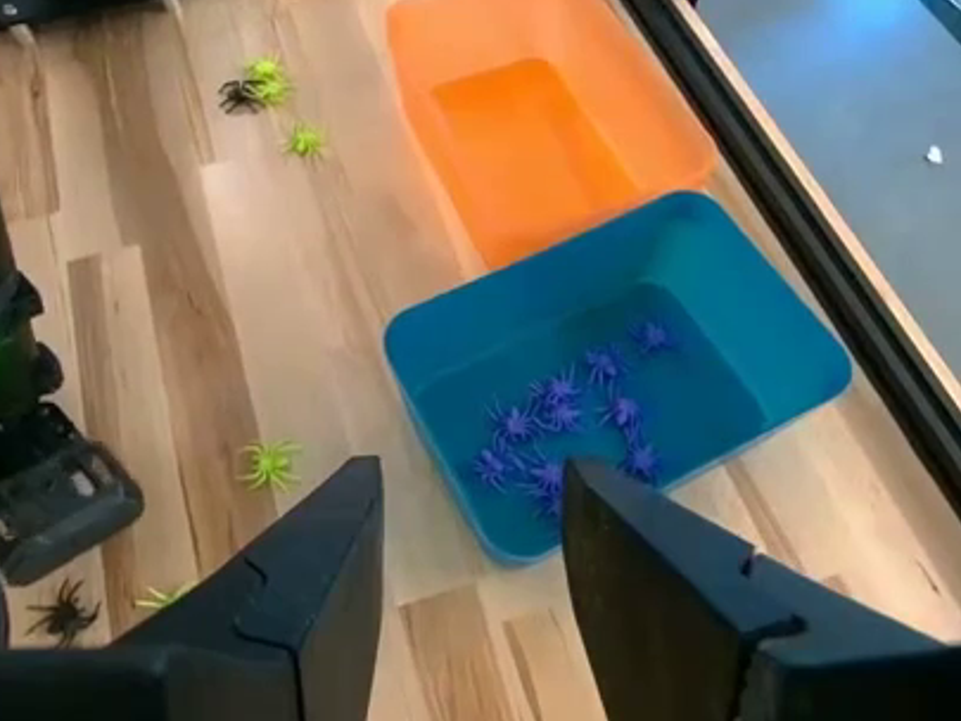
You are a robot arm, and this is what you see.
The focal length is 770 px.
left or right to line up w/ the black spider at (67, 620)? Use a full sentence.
From the hand's current position, the black spider at (67, 620) is to the left.
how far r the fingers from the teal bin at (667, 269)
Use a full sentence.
The straight-line distance between the gripper tips and the teal bin is 0.346 m.
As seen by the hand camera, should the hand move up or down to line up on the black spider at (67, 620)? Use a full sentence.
The gripper, to aim squarely at the black spider at (67, 620), must move in the image down.
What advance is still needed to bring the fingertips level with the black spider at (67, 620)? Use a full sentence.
The remaining forward travel before the fingers are even with the black spider at (67, 620) is 0.197 m.
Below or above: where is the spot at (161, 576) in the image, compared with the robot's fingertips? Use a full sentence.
In the image, the spot at (161, 576) is below the robot's fingertips.
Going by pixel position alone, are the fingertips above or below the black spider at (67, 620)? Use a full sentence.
The fingertips appear above the black spider at (67, 620) in the image.
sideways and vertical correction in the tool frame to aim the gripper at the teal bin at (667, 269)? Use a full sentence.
To center the teal bin at (667, 269) on the tool axis, the gripper moves 0.130 m to the right and 0.049 m down.
